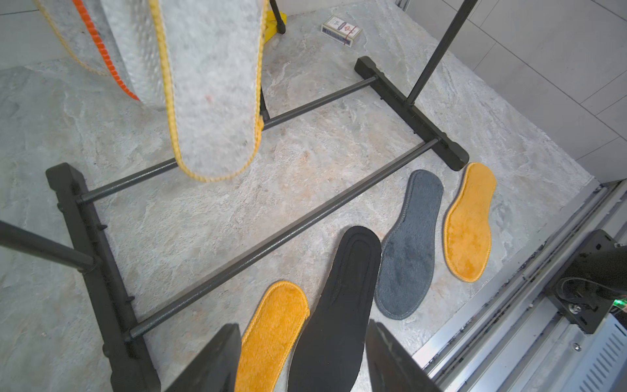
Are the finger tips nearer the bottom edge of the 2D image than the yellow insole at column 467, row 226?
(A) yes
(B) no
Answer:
(A) yes
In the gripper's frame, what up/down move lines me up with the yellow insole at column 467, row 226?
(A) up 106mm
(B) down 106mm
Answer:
(B) down 106mm
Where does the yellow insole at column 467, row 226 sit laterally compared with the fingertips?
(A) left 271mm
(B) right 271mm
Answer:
(B) right 271mm
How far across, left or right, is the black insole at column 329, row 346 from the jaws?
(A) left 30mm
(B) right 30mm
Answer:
(B) right 30mm
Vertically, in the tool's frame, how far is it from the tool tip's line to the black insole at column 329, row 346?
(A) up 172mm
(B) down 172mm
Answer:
(B) down 172mm
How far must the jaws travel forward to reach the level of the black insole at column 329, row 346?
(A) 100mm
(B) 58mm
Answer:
(A) 100mm
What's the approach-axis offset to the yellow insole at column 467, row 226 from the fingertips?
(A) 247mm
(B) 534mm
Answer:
(A) 247mm
